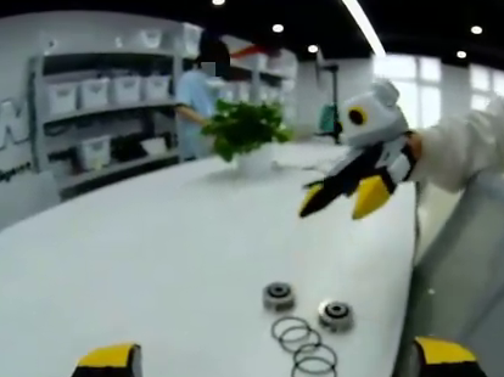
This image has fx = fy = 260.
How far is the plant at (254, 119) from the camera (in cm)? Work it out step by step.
Physical size ≈ 28.1 cm
Edges: (208, 136), (280, 111)
Size in pixels = √((280 − 208)² + (136 − 111)²) = 76 px
Distance from the camera = focal length × physical size ÷ size in pixels = 260 × 28.1 ÷ 76 = 96.1 cm
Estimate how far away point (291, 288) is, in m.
0.319
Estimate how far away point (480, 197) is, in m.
0.270
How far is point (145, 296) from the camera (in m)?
0.328
